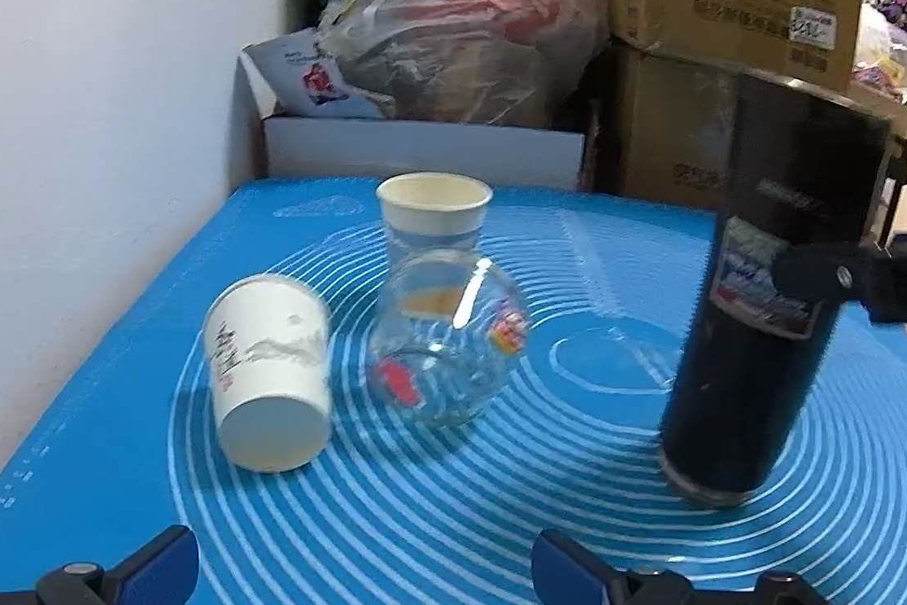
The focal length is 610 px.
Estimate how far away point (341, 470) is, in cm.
29.0
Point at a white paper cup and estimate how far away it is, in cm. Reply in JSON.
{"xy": [269, 382], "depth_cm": 26.3}
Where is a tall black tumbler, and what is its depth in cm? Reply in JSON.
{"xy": [757, 317], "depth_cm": 20.3}
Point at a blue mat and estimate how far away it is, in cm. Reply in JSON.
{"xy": [529, 512], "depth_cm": 26.7}
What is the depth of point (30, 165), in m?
0.311
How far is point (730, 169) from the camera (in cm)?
19.6
